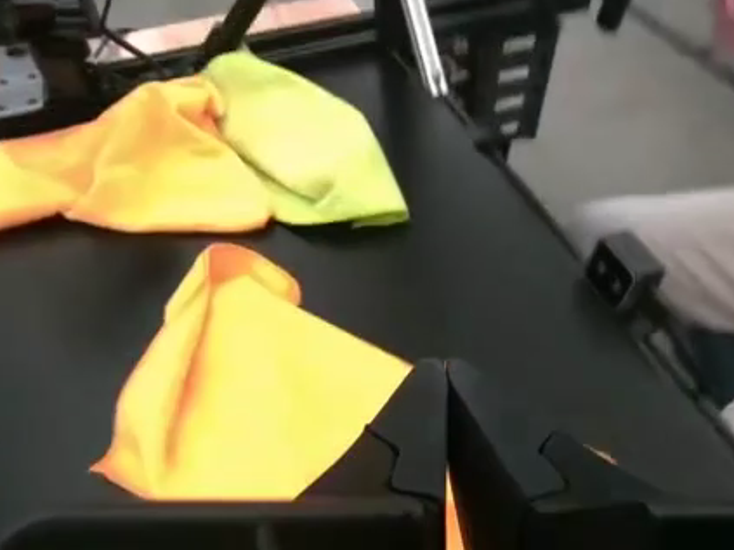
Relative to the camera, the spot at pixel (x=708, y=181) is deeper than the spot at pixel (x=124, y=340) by 50.1 inches.
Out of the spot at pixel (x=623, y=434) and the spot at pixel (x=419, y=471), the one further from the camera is the spot at pixel (x=623, y=434).
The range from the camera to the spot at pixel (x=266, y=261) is 16.7 inches.
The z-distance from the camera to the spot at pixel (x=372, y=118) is 23.2 inches.
